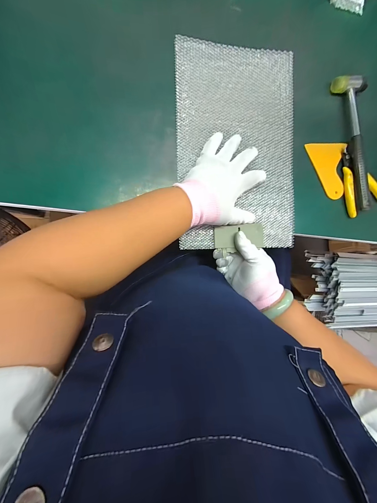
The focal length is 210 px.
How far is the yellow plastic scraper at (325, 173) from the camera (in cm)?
37.7
